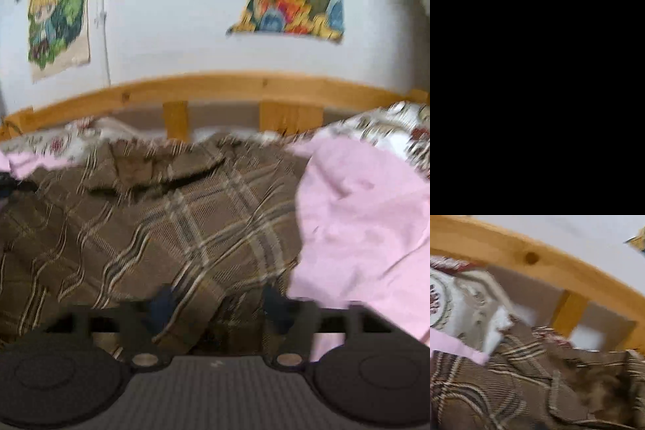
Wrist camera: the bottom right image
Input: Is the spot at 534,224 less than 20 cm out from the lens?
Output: No.
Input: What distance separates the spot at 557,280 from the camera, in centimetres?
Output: About 39.3 cm.
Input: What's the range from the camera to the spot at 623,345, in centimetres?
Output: About 51.6 cm.
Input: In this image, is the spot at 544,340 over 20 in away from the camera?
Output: No.
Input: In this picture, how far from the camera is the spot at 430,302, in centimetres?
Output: About 23.3 cm.
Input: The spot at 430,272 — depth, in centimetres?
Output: About 26.0 cm.
